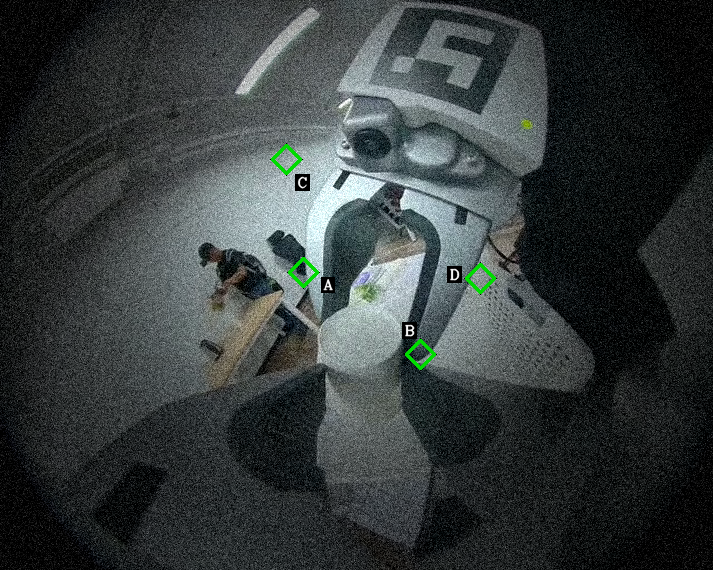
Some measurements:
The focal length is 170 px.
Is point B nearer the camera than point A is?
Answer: yes
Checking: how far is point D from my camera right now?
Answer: 0.26 m
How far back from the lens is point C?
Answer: 3.04 m
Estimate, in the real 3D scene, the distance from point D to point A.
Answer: 2.63 m
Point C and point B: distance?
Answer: 4.38 m
